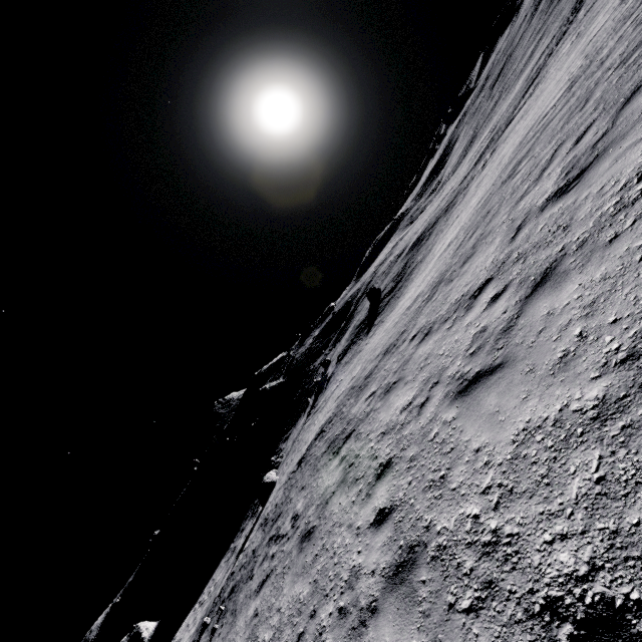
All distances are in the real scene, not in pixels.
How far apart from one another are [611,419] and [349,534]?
453 cm

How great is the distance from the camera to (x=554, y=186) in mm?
6363

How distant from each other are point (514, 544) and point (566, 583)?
0.50 meters

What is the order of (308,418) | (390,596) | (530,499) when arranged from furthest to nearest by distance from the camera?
(308,418), (390,596), (530,499)

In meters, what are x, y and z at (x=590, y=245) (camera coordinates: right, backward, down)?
(3.34, -3.98, -0.94)

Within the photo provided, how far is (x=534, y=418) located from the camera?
312cm

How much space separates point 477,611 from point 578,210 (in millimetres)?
5271

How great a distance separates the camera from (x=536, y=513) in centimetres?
250

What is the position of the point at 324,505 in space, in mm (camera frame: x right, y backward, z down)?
(85, -7781, 4462)

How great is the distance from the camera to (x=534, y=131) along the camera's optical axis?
11.5m

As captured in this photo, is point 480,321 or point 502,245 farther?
point 502,245

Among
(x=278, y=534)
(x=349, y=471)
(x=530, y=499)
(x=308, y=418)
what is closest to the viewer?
(x=530, y=499)

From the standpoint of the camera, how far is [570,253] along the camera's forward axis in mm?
4293

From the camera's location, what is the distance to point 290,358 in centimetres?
6581

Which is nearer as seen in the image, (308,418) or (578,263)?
(578,263)

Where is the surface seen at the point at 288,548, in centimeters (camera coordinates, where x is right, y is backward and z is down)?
(-87, -853, 604)

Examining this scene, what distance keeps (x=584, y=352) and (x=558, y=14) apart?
41254mm

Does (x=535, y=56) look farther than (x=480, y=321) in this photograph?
Yes

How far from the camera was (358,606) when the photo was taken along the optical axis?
13.0 feet

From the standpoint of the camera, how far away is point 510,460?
3.08 m

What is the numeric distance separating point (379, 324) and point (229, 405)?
200 feet

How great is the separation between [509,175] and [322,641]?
13.1 meters

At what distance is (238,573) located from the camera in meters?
14.3
